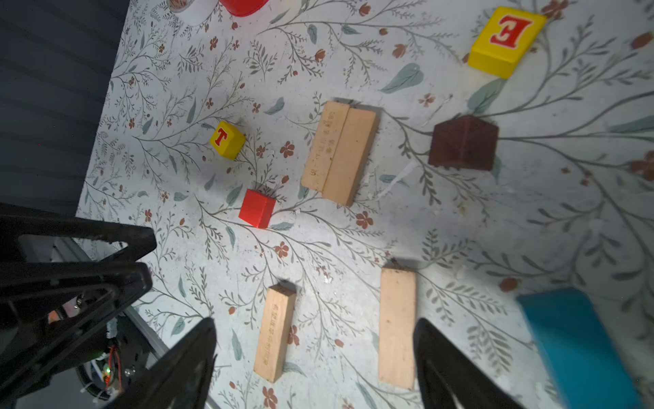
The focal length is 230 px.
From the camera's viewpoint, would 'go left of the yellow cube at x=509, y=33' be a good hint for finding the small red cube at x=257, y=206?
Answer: yes
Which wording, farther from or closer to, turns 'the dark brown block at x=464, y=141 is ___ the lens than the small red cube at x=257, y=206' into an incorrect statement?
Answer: farther from
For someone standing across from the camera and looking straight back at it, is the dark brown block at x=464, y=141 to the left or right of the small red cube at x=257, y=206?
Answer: left
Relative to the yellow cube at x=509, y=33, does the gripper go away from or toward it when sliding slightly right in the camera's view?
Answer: toward
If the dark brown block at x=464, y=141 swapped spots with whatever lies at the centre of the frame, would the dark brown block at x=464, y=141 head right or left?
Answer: left
